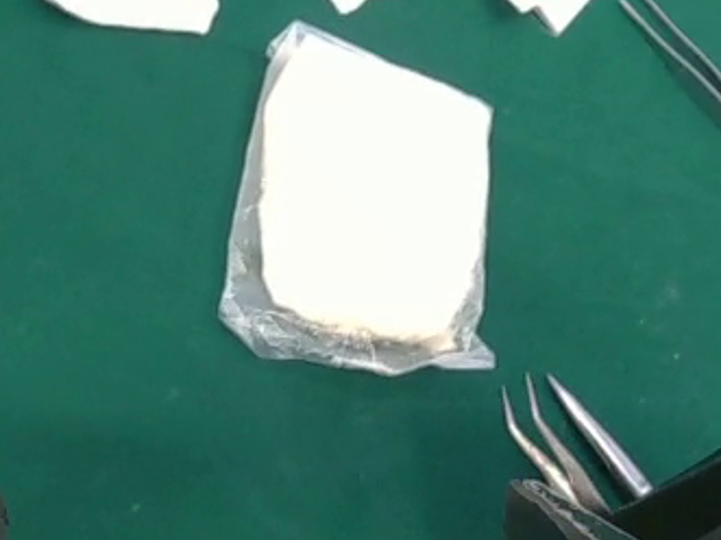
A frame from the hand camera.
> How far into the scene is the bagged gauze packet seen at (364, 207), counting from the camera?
282 mm.
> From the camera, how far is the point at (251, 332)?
252 mm.
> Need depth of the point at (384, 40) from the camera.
341 mm.
